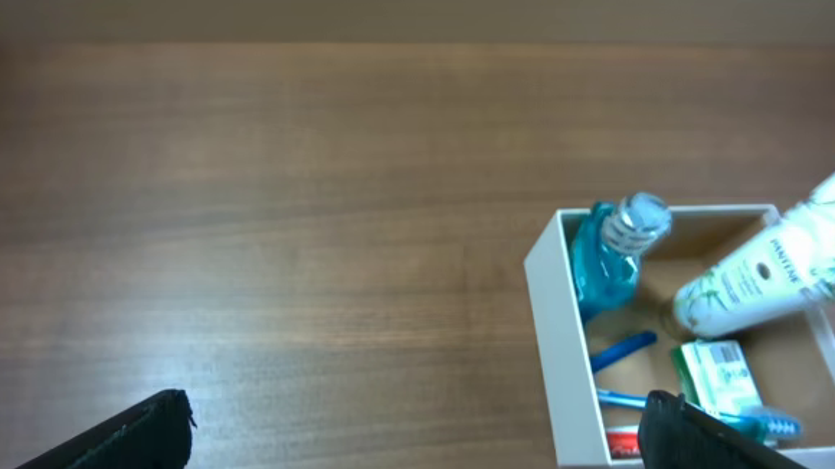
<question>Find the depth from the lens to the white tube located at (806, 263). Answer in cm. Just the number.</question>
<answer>29.5</answer>
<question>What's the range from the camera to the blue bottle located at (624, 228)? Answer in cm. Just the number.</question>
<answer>28.5</answer>
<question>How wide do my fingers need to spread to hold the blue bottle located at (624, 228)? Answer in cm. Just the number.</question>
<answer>5.2</answer>
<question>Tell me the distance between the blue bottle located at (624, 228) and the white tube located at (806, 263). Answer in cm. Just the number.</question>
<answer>12.5</answer>
